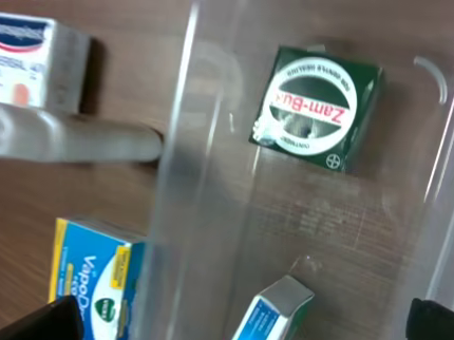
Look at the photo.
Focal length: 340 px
Tool tip moves 20 centimetres along its heading. Still short of the dark green ointment box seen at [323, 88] afterwards? Yes or no?
Answer:
No.
Up or down in the image to point at the dark green ointment box?
Answer:
Up.
Exercise: find the lateral displacement from the fingertips to the dark green ointment box. Use cm. A rough figure will do. Write numbers in words.
Answer:
Right four centimetres.
